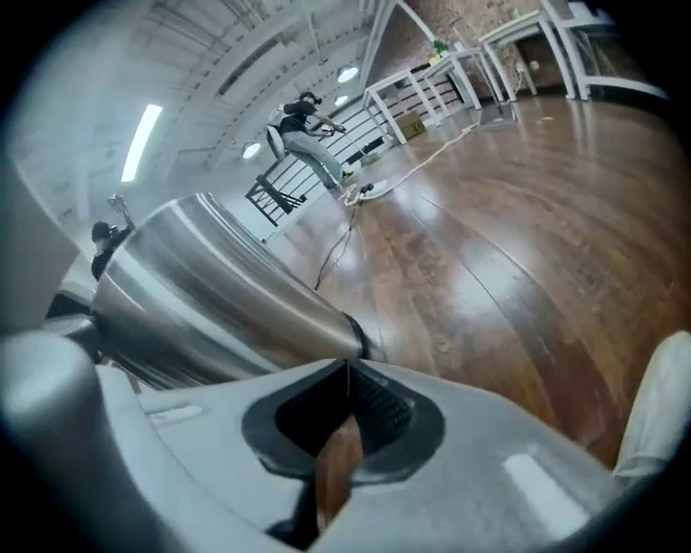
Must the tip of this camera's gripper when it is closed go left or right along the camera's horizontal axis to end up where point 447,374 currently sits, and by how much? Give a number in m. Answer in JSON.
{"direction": "right", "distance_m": 0.124}

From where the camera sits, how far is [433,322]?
8.26 inches

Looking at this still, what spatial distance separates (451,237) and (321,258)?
450 mm

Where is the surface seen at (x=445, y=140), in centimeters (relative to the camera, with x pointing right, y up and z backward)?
(59.8, 83.6, -73.1)

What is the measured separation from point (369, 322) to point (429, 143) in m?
1.36

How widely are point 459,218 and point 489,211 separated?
0.07 m

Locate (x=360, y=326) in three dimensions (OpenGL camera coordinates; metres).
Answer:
(0.022, -0.088, -0.282)

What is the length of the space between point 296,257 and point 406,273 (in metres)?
0.69

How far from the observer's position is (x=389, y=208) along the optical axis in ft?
1.75

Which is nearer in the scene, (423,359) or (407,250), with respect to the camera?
(423,359)

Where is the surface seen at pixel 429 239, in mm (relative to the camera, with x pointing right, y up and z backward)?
(172, 80, -318)

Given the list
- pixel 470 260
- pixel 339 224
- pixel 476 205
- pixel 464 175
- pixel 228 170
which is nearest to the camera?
pixel 470 260

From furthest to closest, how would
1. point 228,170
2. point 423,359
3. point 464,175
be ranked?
point 228,170
point 464,175
point 423,359

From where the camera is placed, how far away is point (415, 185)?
1.784 ft

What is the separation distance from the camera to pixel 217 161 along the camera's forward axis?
3.19m

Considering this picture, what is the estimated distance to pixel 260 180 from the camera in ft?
8.27

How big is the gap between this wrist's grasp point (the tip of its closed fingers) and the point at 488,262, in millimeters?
254

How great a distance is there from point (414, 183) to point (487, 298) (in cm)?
55.9

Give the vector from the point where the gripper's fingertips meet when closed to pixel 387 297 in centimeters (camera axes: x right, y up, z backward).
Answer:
(7.9, 1.6, -18.5)

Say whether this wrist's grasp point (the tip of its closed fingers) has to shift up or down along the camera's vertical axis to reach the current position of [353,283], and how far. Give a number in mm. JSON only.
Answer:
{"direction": "up", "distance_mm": 38}

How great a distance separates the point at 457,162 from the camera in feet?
1.52

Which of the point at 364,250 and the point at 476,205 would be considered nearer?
the point at 476,205

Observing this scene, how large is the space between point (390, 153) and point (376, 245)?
1760 mm

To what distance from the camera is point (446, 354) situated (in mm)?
172

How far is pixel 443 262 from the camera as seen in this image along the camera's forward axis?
26.1 centimetres

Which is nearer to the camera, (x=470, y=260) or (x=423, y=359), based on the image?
(x=423, y=359)

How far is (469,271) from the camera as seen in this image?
21.9cm
